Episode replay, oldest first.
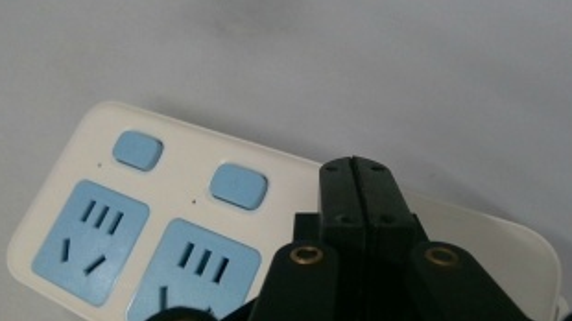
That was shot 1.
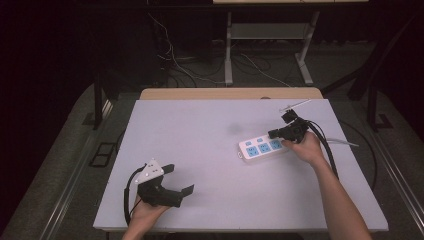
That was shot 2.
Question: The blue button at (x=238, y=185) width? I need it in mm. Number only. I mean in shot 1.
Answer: 12

